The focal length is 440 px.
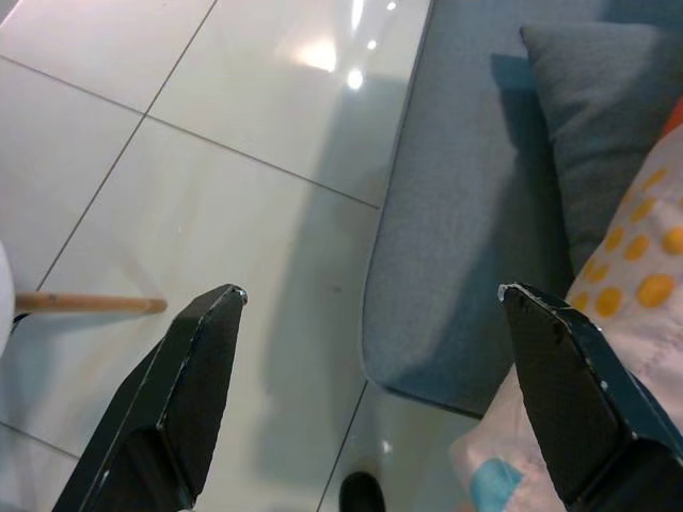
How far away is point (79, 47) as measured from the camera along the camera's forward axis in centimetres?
89.3

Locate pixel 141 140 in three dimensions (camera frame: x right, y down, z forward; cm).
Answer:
(-39.3, -21.8, 84.7)

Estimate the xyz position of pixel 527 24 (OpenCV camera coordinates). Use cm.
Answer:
(18.0, -22.2, 42.2)

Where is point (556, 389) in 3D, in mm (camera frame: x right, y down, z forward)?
(42, 27, 84)

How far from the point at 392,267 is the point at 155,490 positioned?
0.345 m

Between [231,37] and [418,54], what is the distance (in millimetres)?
565

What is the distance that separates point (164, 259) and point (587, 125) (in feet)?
2.267

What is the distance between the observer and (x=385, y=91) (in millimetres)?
900

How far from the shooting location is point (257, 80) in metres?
0.892

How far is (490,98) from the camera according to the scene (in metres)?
0.446

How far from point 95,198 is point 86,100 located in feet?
0.693

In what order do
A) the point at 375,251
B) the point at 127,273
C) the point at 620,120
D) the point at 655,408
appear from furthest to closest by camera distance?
the point at 127,273 > the point at 375,251 > the point at 620,120 > the point at 655,408

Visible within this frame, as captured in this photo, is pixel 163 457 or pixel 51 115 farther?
pixel 51 115

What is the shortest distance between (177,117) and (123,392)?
89.0 centimetres

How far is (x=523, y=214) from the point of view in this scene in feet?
1.360

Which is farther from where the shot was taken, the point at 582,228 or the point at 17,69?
the point at 17,69

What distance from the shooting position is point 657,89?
34.8 centimetres

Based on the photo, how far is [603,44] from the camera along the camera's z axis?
0.374 m

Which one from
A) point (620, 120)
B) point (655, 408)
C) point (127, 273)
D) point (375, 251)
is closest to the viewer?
point (655, 408)

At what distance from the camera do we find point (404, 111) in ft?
1.606

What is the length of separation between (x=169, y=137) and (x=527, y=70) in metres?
0.666

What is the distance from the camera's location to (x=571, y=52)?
38.1 cm

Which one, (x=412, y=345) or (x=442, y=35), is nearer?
(x=412, y=345)
